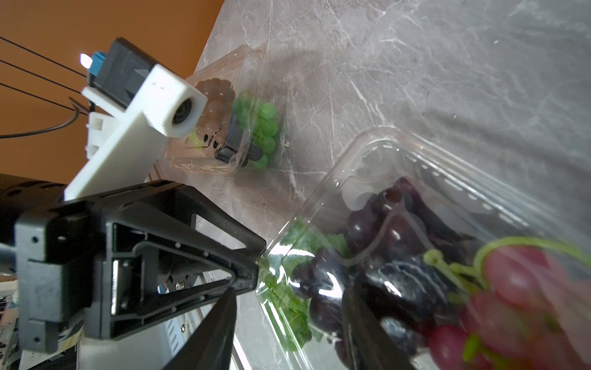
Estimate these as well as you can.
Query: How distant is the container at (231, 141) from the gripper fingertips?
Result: 14.9 centimeters.
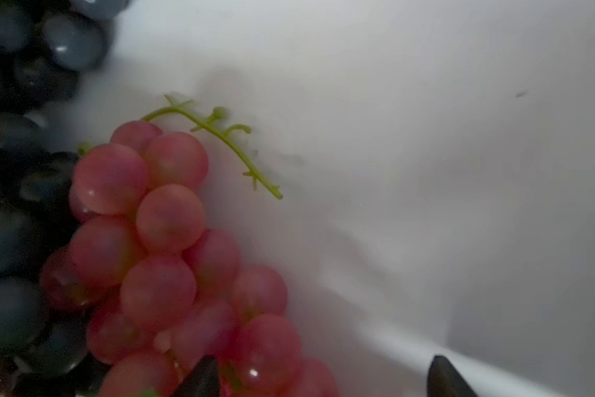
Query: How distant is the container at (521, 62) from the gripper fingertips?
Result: 9.6 centimeters.
